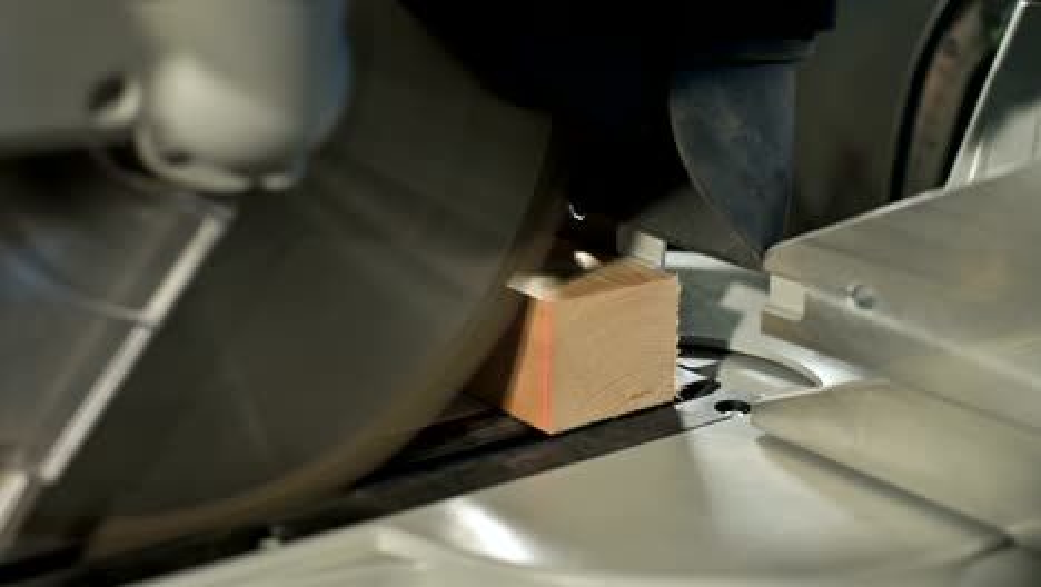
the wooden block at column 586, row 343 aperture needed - 8 cm
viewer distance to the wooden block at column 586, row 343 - 113 cm
